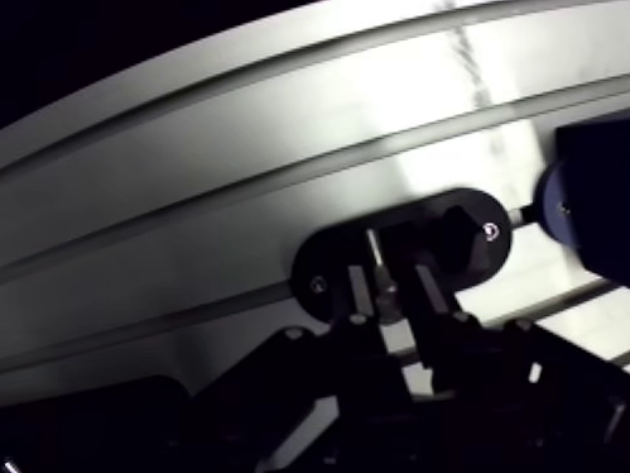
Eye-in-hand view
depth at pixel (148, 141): 21.5 centimetres
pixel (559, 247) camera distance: 22.2 centimetres
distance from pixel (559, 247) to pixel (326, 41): 15.2 centimetres
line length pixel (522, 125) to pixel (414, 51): 6.2 centimetres
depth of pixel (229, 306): 23.3 centimetres
